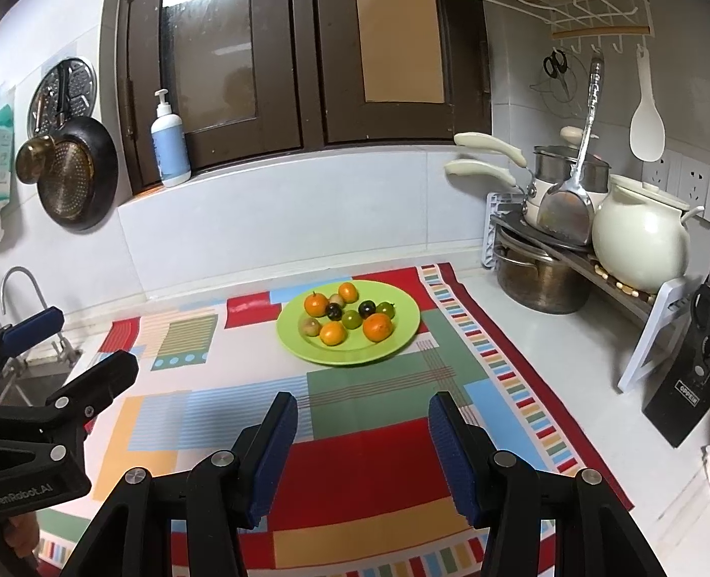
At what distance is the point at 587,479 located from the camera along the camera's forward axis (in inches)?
2.14

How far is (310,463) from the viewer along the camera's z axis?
0.276 meters

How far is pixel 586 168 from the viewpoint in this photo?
0.349 m

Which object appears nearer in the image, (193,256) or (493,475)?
(493,475)

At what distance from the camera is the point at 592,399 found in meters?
0.293

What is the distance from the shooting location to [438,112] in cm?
53.9

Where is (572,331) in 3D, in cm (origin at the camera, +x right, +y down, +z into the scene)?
(35.2, 6.3, 41.4)

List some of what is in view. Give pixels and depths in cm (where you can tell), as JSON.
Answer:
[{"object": "knife block", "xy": [677, 414]}, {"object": "colourful patchwork cloth", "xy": [358, 463], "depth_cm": 27.3}, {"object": "green plate", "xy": [403, 331], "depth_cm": 43.0}, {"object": "white jar", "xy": [641, 240]}]

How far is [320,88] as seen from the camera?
49.3cm

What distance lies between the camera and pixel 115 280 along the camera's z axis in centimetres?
50.6

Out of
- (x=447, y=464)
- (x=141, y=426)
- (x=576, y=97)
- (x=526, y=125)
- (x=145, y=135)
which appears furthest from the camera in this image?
(x=526, y=125)

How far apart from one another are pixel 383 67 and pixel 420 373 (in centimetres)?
55.0

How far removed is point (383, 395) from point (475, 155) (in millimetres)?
466

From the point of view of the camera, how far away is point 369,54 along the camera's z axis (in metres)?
0.474

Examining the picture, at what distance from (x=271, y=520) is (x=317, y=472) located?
2.70 inches

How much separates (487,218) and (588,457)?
0.457m

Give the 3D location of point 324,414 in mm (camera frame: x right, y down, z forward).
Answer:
(-36, 142, 333)

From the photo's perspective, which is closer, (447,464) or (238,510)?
(238,510)
